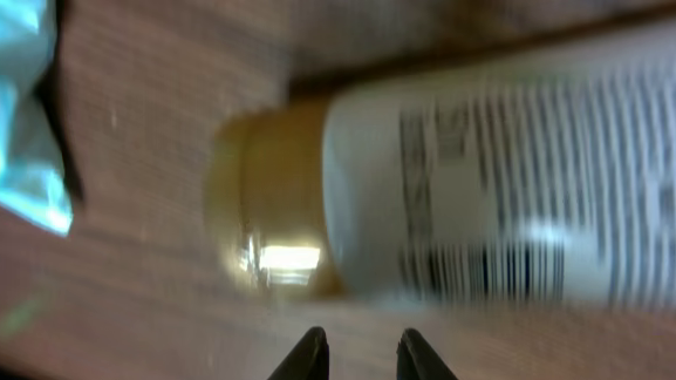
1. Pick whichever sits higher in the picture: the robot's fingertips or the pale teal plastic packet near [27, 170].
The pale teal plastic packet near [27, 170]
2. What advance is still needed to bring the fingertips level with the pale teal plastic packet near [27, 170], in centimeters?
Roughly 4.4 centimeters
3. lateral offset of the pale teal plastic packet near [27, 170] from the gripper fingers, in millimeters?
108 millimeters left
